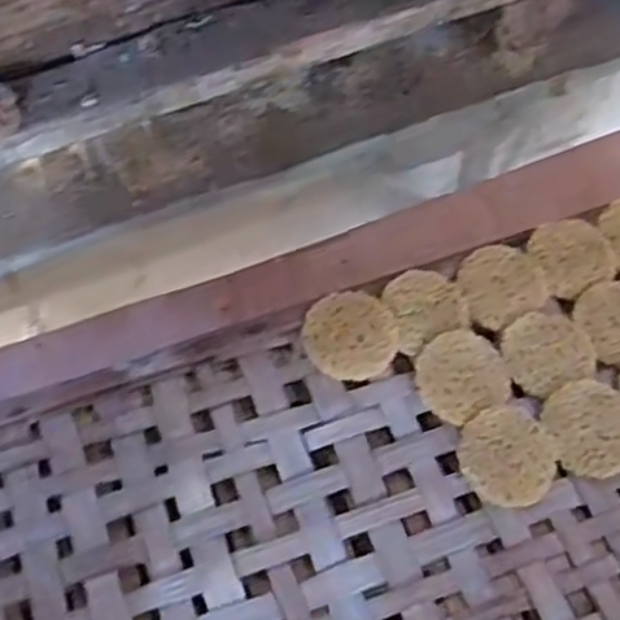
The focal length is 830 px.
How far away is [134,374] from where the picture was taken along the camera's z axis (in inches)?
27.84

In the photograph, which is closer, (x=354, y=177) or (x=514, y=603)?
(x=514, y=603)

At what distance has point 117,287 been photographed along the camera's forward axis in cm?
86.5

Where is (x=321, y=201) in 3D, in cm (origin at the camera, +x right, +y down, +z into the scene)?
(1.2, -11.9, 89.9)

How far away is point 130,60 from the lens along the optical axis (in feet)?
2.510

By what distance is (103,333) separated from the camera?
799mm

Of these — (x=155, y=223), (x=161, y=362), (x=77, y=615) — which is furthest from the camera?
(x=155, y=223)

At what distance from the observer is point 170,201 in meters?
0.811

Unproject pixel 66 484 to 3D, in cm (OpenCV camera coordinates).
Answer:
(-19.2, 13.6, 67.2)

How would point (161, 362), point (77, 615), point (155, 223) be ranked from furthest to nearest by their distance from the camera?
point (155, 223)
point (161, 362)
point (77, 615)

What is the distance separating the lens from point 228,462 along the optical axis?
0.683 m

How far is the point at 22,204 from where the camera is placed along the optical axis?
80.5 centimetres

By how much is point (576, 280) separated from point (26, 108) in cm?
50.8

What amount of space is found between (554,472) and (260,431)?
235 mm

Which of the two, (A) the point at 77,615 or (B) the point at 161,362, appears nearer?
(A) the point at 77,615

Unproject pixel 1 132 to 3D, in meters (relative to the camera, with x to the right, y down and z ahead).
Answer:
(-0.270, -0.155, 0.713)

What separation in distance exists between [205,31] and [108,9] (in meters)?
0.096

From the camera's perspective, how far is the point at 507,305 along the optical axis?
2.418 ft

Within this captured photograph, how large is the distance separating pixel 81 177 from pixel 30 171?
0.165ft

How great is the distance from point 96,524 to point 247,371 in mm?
168

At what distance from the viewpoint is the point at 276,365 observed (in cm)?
72.0

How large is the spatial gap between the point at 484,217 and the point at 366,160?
13.7 centimetres

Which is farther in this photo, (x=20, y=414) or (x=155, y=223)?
(x=155, y=223)
